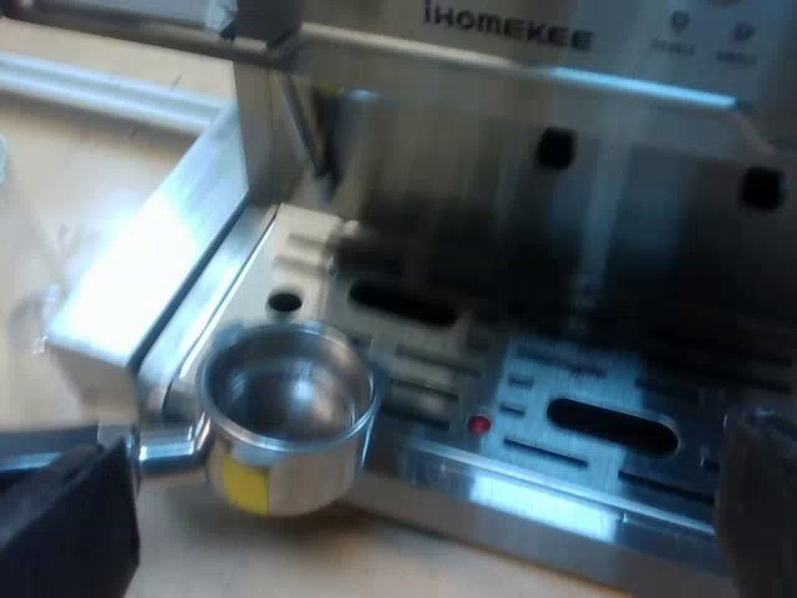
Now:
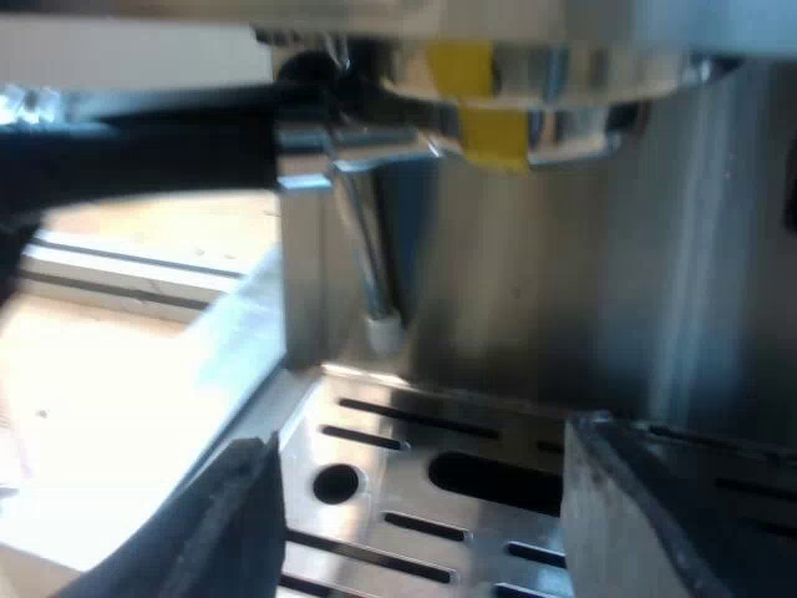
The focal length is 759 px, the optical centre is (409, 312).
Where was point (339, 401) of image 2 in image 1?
[289, 237]
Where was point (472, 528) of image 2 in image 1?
[377, 334]
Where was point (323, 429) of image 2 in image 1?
[278, 259]
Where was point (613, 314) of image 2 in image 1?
[487, 185]
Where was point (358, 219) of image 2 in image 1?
[297, 104]
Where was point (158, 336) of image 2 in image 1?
[148, 161]
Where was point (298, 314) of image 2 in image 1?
[257, 167]
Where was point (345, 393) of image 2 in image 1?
[294, 229]
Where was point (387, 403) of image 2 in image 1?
[326, 239]
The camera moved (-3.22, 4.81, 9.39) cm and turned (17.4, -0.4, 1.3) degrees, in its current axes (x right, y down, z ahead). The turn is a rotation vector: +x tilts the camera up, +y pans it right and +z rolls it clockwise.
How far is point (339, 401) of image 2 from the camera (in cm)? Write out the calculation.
Same point in image 1: (289, 237)
Lens distortion: small
Without the rotation = (289, 237) rotated by (-17.4, 0.4, -1.3) degrees = (293, 473)
Parallax in y = 473 - 401 = 72 px
Pixels from centre = 473 - 312 = 161 px
Depth = (focal length * move down - pixels from centre * move ahead) / parallax = (759 * 4.81 - 161 * 9.39) / 72 = (3650.79 - 1511.79) / 72 = 2139 / 72 = 29.7 cm
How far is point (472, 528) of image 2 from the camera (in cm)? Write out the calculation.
Same point in image 1: (377, 334)
Lens distortion: small
Without the rotation = (377, 334) rotated by (-17.4, 0.4, -1.3) degrees = (384, 575)
Parallax in x = 384 - 472 = -88 px
Pixels from centre = 384 - 409 = -25 px
Depth = (focal length * move right - pixels from centre * move ahead) / parallax = (759 * (-3.22) - (-25) * 9.39) / (-88) = (-2443.98 - (-234.75)) / (-88) = -2209.23 / (-88) = 25.1 cm
